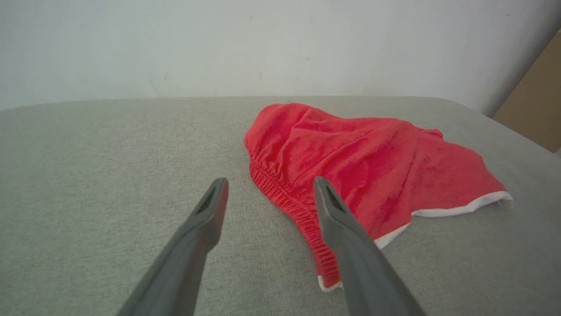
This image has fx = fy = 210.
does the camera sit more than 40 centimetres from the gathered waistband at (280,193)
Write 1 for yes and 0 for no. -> 0
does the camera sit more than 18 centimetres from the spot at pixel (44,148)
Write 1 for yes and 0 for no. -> 1
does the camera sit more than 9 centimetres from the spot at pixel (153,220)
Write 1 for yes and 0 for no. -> 1
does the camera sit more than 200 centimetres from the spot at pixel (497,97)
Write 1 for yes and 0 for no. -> 0
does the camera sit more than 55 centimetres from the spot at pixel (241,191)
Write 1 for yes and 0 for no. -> 0
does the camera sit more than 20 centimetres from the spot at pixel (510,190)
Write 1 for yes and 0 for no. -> 1
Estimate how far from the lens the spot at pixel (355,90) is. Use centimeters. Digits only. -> 67.5
